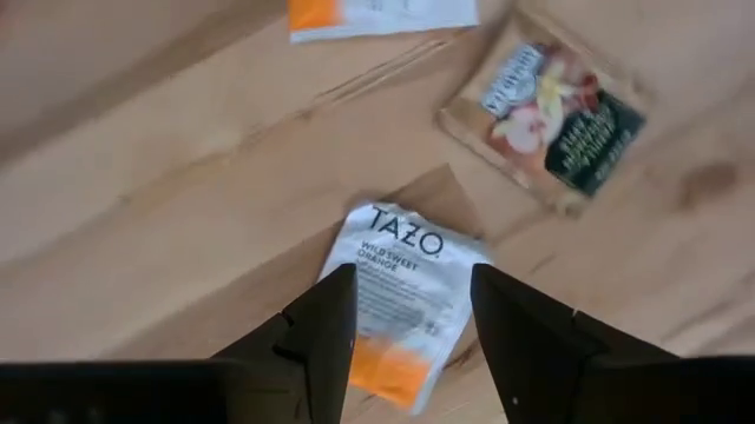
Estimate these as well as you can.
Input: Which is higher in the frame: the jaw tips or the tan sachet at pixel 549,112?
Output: the tan sachet at pixel 549,112
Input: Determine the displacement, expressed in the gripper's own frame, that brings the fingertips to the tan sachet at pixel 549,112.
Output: 0.062 m to the right, then 0.038 m up, then 0.081 m forward
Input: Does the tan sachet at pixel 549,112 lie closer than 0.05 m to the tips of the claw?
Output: nope
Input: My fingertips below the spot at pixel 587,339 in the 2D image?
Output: nope
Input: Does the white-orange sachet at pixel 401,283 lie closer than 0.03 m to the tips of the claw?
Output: nope
